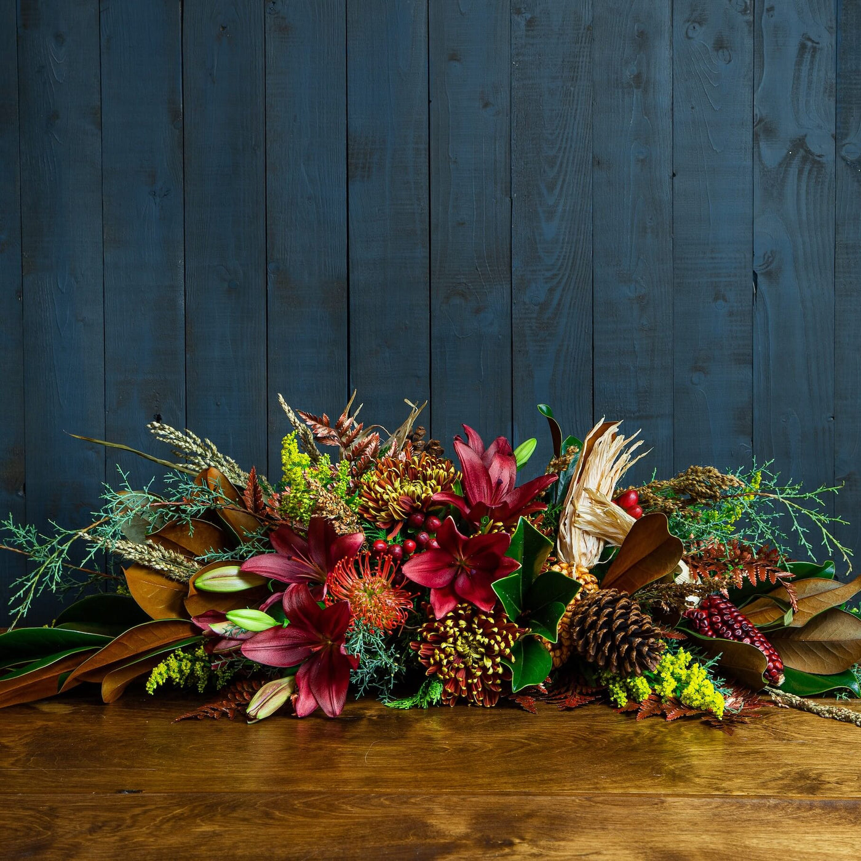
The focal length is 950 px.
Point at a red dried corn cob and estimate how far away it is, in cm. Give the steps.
Position in the image: (734, 630)
Opposite edges: (699, 604), (783, 668)
Span in the image = √((783 - 699)² + (668 - 604)²) = 106 px
Real span ≈ 11.0 cm
Depth = focal length · real span / span in the image = 950 · 11.0 / 106 = 98.6 cm
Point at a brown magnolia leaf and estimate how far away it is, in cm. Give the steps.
Position in the image: (131, 647)
Opposite edges: (63, 686), (190, 622)
Span in the image = √((190 - 63)² + (686 - 622)²) = 142 px
Real span ≈ 14.5 cm
Depth = focal length · real span / span in the image = 950 · 14.5 / 142 = 97.0 cm
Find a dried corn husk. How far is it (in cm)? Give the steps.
Position in the image: (596, 495)
Opposite edges: (577, 564), (617, 423)
Span in the image = √((617 - 577)² + (564 - 423)²) = 147 px
Real span ≈ 15.8 cm
Depth = focal length · real span / span in the image = 950 · 15.8 / 147 = 102.1 cm
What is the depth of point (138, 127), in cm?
142.9
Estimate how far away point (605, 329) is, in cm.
143.4
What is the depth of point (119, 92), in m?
1.43
